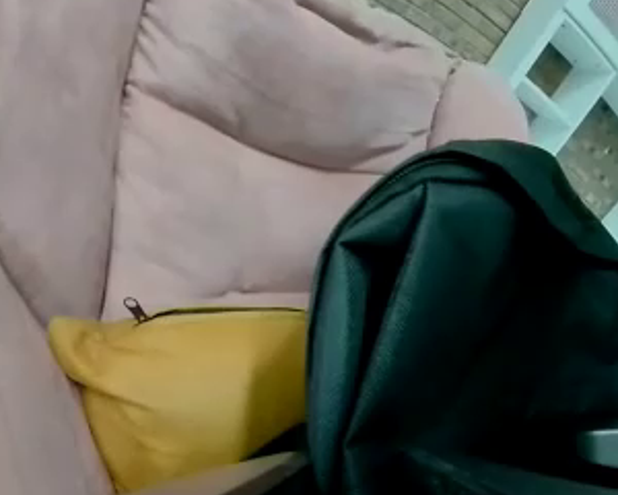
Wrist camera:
the spot at pixel (594, 112)-the spot at pixel (569, 112) closer to camera:
spot at pixel (569, 112)
the spot at pixel (190, 40)-to-spot at pixel (305, 42) depth gap (mm):
35
lens-to-spot at pixel (406, 149) distance (mm):
365
further back: the spot at pixel (394, 11) or the spot at pixel (497, 122):
spot at pixel (394, 11)
Euclidean distance the spot at pixel (569, 112) to the spot at pixel (305, 42) (mm):
1024
